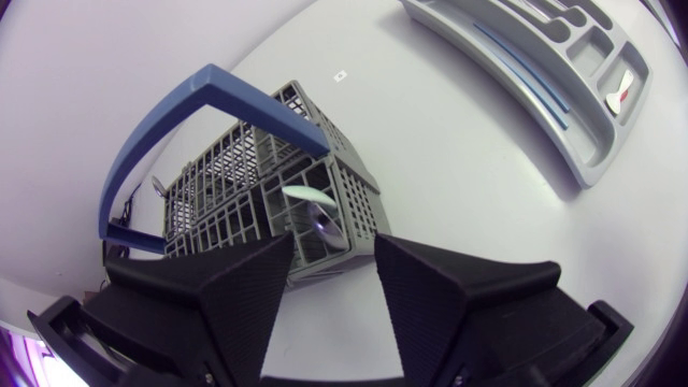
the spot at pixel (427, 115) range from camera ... 0.25m
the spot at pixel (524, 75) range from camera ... 0.20m
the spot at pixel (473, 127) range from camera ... 0.22m
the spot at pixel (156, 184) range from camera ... 0.23m
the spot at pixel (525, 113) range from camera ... 0.20m
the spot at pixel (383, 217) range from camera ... 0.22m
